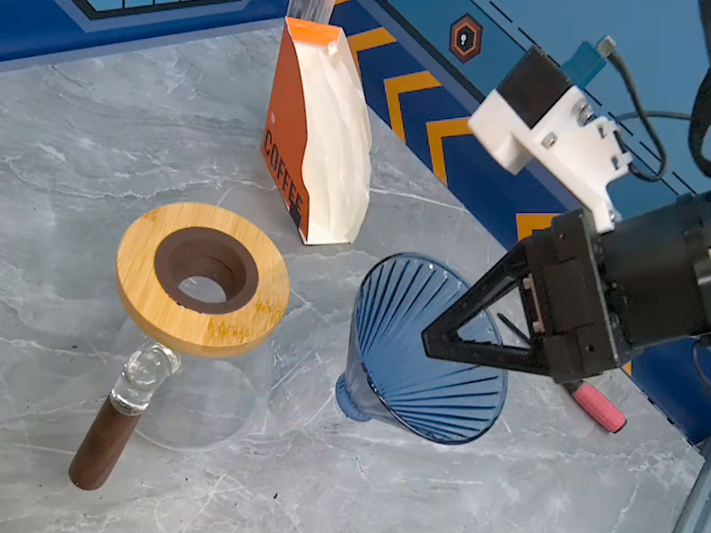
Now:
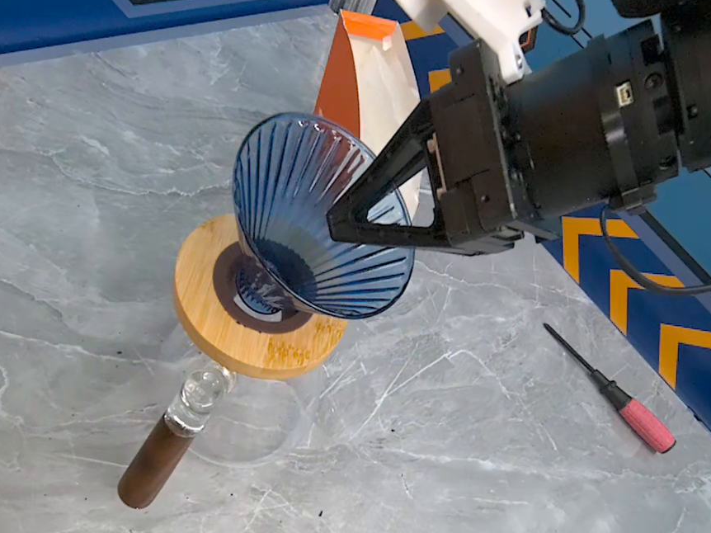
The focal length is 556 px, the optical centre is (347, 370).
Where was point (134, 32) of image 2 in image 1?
[90, 46]
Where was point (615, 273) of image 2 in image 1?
hidden
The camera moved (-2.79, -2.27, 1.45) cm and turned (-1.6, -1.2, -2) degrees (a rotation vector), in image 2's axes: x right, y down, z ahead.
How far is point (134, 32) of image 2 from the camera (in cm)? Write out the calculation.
In image 1: (90, 46)
Lens distortion: small, but non-square pixels can throw off triangulation
Depth ≈ 57.7 cm
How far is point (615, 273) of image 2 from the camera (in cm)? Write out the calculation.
In image 1: hidden, so can't triangulate
Depth ≈ 66.6 cm
